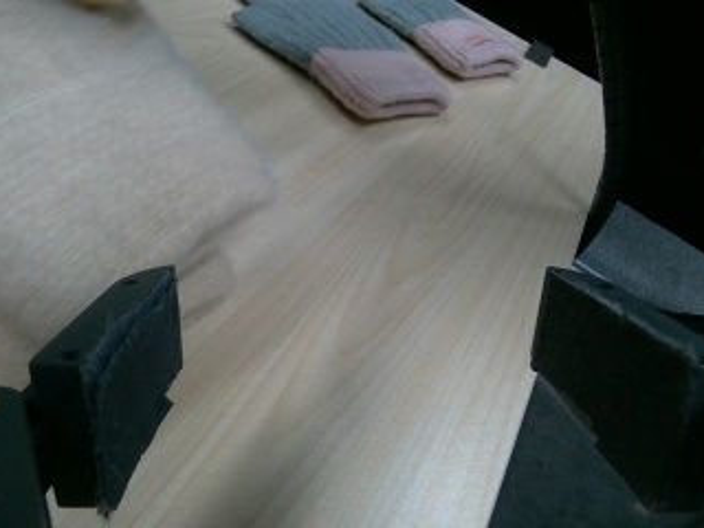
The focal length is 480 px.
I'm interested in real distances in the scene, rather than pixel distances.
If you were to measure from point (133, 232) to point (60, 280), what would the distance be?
0.028 meters

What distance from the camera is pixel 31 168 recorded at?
0.388ft

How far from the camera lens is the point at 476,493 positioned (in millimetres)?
156

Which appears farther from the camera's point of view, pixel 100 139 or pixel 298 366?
pixel 298 366

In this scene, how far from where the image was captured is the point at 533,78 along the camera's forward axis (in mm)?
391

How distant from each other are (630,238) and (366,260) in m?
1.325

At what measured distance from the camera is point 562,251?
0.835 ft

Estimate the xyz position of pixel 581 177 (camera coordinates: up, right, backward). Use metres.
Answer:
(0.055, 0.145, -0.313)

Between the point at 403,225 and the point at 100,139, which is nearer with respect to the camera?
the point at 100,139

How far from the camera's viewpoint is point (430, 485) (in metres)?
0.153

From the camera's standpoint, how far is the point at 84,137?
0.127m

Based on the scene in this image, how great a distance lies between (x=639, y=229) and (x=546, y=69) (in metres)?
1.118

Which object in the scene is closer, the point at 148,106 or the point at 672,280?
the point at 148,106

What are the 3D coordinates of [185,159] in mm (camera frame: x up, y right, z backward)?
(32, -51, -141)

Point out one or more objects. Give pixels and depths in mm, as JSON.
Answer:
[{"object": "cream glove", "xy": [16, 166], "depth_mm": 117}]

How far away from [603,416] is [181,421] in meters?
0.110

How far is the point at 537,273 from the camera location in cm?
23.7

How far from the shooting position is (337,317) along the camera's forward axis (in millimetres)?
180
